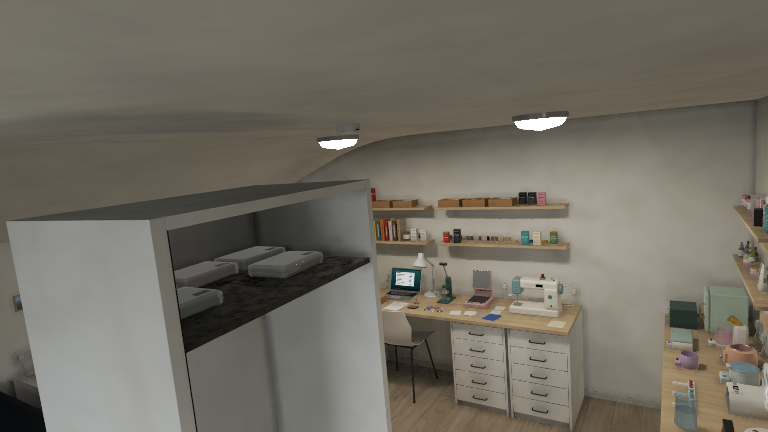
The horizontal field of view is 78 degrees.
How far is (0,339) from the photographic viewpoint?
314.1cm

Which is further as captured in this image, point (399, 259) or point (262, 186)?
point (399, 259)

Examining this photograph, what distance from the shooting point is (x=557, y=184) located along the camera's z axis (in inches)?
149.34

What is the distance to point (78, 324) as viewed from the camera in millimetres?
1152

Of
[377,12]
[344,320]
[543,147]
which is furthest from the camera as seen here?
[543,147]

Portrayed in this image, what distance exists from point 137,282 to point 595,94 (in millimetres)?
1504

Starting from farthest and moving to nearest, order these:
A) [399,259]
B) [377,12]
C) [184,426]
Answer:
[399,259], [184,426], [377,12]

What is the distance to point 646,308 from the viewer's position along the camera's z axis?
3602 millimetres

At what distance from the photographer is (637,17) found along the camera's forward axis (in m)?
0.566

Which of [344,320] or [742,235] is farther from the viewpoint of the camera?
[742,235]

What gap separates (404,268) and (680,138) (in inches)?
98.79

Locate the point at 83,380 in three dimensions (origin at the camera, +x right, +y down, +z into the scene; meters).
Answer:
(-0.751, 0.411, 1.182)

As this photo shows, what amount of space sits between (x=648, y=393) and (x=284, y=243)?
10.747 ft

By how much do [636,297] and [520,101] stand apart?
8.721 ft

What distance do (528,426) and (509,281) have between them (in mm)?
1156

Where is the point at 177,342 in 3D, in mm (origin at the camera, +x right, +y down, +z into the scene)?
(-446, 273, 1021)

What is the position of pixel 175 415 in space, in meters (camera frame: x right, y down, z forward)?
(-0.453, 0.433, 1.027)

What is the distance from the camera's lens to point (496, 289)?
13.786ft

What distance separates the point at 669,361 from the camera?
9.184 feet

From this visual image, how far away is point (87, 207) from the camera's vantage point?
10.681 ft

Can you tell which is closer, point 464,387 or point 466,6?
point 466,6

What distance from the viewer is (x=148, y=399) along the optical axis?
3.494 feet

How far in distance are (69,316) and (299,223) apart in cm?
88.6
